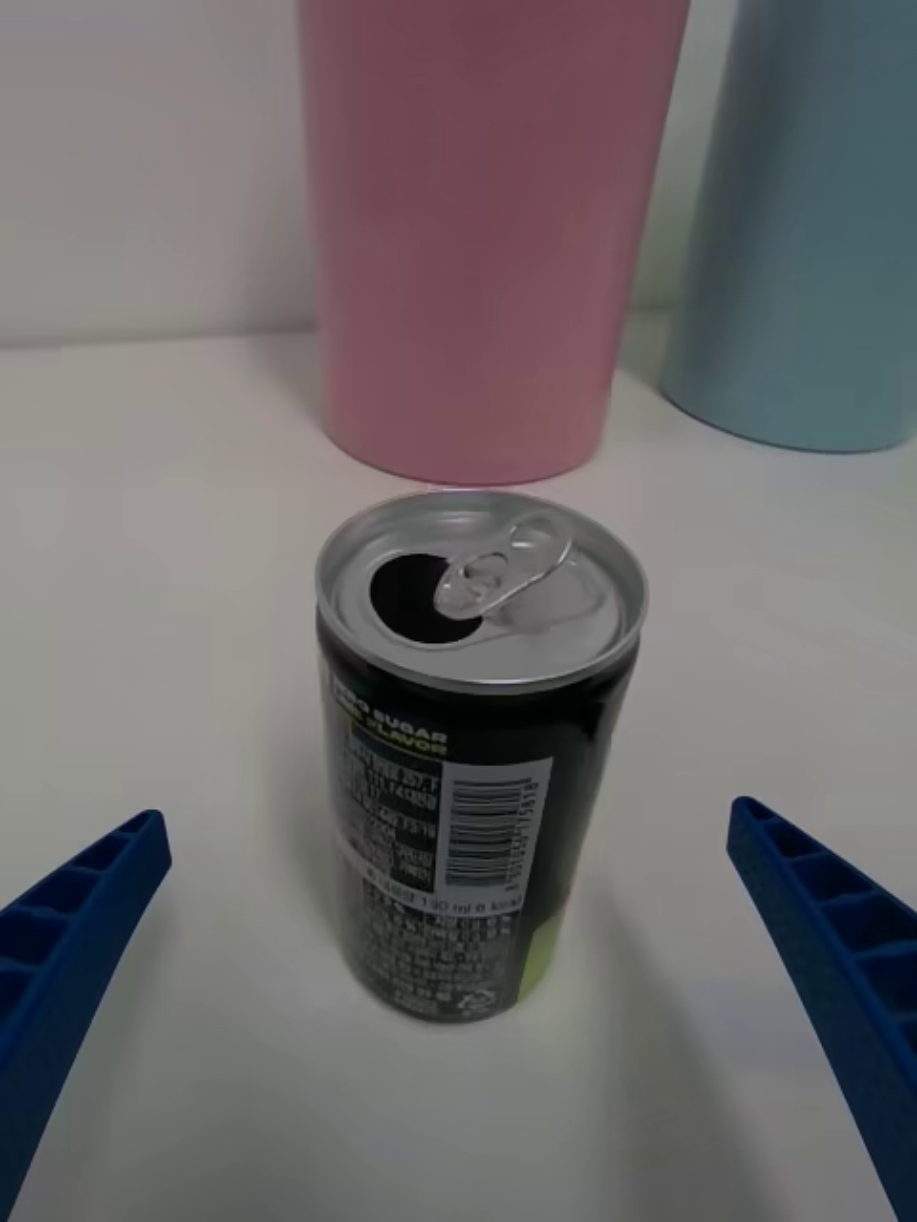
> Which has the lower depth value, the can at (469, 766) or the pink bin at (488, 228)?
The can.
> Measure the straight-line distance from the pink bin at (488, 228) to the can at (469, 766). Round it.
25 cm.
> How wide is the can at (469, 766) where the fingers would close on it? Round it.
5 cm.
> At what distance from the camera does the light blue bin at (810, 228) appear? Round it.
35 cm.
